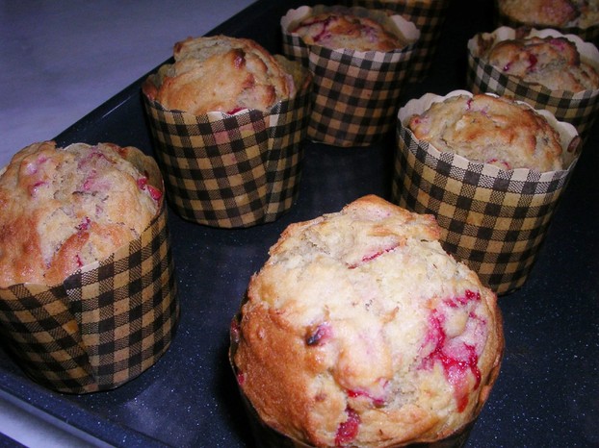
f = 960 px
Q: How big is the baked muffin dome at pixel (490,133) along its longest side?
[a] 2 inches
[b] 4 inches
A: a
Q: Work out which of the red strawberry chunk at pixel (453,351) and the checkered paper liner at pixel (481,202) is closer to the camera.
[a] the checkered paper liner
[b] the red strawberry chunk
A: b
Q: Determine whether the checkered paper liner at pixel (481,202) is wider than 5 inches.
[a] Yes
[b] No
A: b
